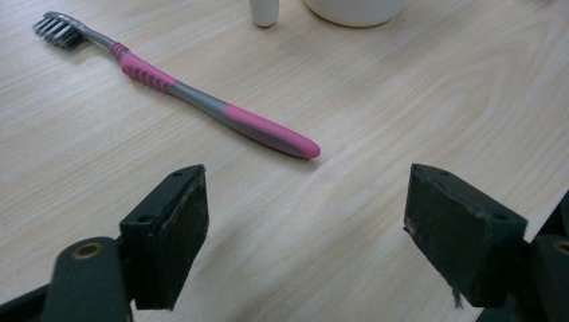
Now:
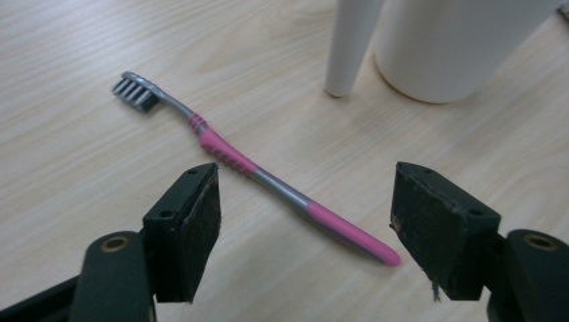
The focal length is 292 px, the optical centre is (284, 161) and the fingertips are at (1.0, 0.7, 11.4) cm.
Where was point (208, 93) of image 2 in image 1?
[137, 31]
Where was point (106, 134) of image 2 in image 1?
[27, 70]
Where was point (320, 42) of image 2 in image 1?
out of view
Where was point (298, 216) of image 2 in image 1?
[220, 124]
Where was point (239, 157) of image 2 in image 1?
[157, 72]
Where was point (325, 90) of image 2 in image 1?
[253, 23]
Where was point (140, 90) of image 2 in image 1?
[61, 25]
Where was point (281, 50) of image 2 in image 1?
out of view
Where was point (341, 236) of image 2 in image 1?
[258, 132]
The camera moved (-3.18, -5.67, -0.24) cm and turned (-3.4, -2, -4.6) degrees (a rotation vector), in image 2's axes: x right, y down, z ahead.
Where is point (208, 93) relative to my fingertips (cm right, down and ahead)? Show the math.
In image 1: (137, 31)
Lens distortion: small
Corrected for the turn = (137, 31) rotated by (3.4, 2, 4.6) degrees = (157, 1)
Disparity in y = 1 − 93 = -92 px
Pixels from centre = 1 − 161 = -160 px
Depth = (focal length × move down − pixels from centre × move ahead) / disparity = (292 × (-5.67) − (-160) × (-0.24)) / (-92) = (-1655.64 − 38.4) / (-92) = -1694.04 / (-92) = 18.4 cm
Right of the camera = (x − centre x) × depth / focal length = (208 − 284) × 18.4 / 292 = -4.8 cm
Down from the camera = (y − centre y) × depth / focal length = (93 − 161) × 18.4 / 292 = -4.3 cm
Offset = (right, down, depth) − fingertips = (-4.8, -4.3, 18.4) − (1.0, 0.7, 11.4) = (-5.8, -5.0, 7.0) cm
Would the fingertips close on that exact spot? no
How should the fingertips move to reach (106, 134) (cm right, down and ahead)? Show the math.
In image 1: (27, 70)
Lens distortion: small
Corrected for the turn = (27, 70) rotated by (3.4, 2, 4.6) degrees = (48, 34)
Disparity in y = 34 − 134 = -100 px
Pixels from centre = 34 − 161 = -127 px
Depth = (focal length × move down − pixels from centre × move ahead) / disparity = (292 × (-5.67) − (-127) × (-0.24)) / (-100) = (-1655.64 − 30.48) / (-100) = -1686.12 / (-100) = 16.9 cm
Right of the camera = (x − centre x) × depth / focal length = (106 − 284) × 16.9 / 292 = -10.3 cm
Down from the camera = (y − centre y) × depth / focal length = (134 − 161) × 16.9 / 292 = -1.6 cm
Offset = (right, down, depth) − fingertips = (-10.3, -1.6, 16.9) − (1.0, 0.7, 11.4) = (-11.3, -2.3, 5.5) cm
Would the fingertips close on that exact spot? no
